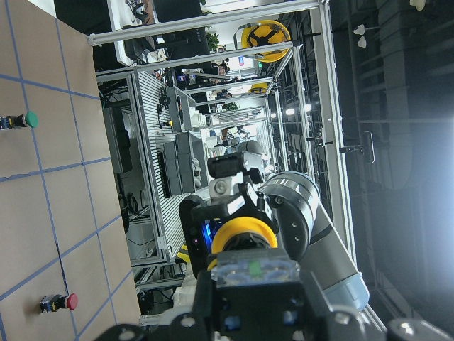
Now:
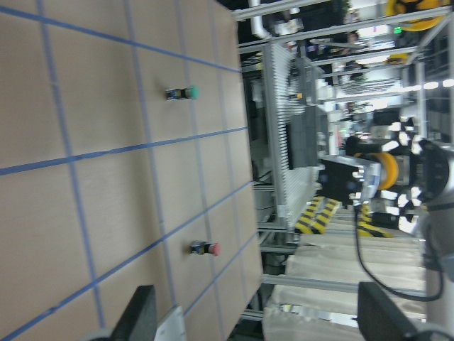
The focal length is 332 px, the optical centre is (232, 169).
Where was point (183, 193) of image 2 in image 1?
[25, 240]
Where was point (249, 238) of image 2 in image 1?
[122, 279]
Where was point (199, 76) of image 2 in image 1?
[44, 102]
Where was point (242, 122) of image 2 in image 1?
[104, 152]
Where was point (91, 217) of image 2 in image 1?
out of view
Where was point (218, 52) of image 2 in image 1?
[69, 77]
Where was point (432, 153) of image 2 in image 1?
moved
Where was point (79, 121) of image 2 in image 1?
out of view
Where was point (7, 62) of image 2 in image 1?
out of view
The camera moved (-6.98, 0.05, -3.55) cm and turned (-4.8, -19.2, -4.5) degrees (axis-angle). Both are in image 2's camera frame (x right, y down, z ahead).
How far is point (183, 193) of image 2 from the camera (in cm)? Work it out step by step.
In image 1: (25, 240)
Lens distortion: small
Corrected for the turn = (25, 240) rotated by (4.8, 19.2, 4.5) degrees = (155, 194)
Disparity in x = 155 - 183 = -28 px
Pixels from centre = 155 - 232 = -77 px
Depth = (focal length * move right - pixels from centre * move ahead) / disparity = (332 * (-6.98) - (-77) * (-3.55)) / (-28) = (-2317.36 - 273.35) / (-28) = -2590.71 / (-28) = 92.5 cm
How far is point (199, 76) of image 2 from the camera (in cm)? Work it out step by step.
In image 1: (44, 102)
Lens distortion: small
Corrected for the turn = (44, 102) rotated by (4.8, 19.2, 4.5) degrees = (175, 73)
Disparity in x = 175 - 199 = -24 px
Pixels from centre = 175 - 232 = -57 px
Depth = (focal length * move right - pixels from centre * move ahead) / disparity = (332 * (-6.98) - (-57) * (-3.55)) / (-24) = (-2317.36 - 202.35) / (-24) = -2519.71 / (-24) = 105.0 cm
